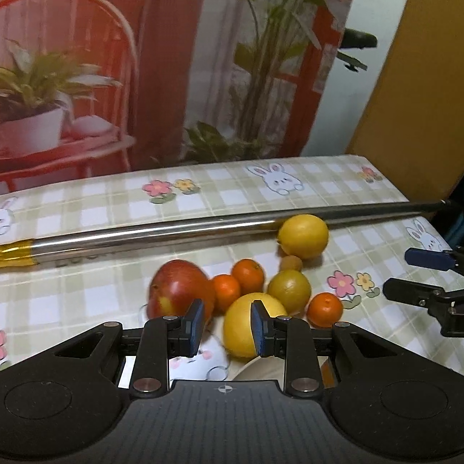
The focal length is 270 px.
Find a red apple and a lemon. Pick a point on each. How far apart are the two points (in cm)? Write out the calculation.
Red apple: pixel (177, 282), depth ≈ 21.2 cm
Lemon: pixel (303, 237), depth ≈ 29.3 cm
Difference in the image plane ≈ 13.1 cm
Depth difference = 29.3 - 21.2 = 8.1 cm
Total distance = √(difference in the image plane² + depth difference²) = √(13.1² + 8.1²) = 15.4 cm
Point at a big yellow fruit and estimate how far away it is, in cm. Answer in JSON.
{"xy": [237, 337], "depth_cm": 21.1}
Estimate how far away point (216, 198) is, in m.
0.377
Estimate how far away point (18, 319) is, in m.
0.206
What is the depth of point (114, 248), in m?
0.274
